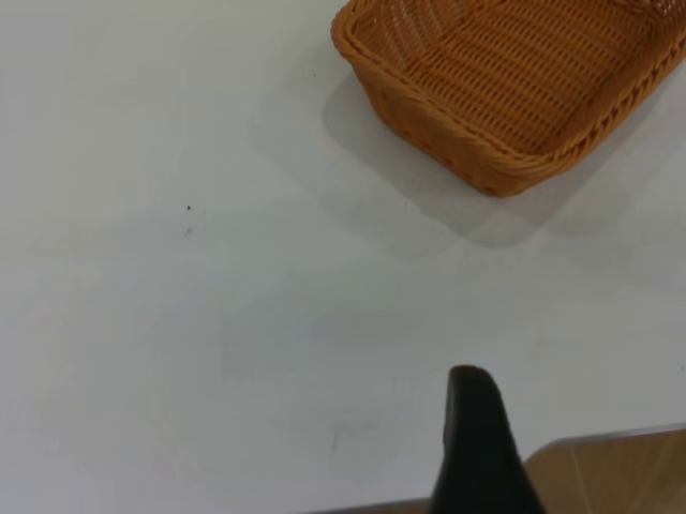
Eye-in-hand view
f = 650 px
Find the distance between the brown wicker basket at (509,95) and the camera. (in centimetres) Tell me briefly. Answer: That's 51.8 centimeters.
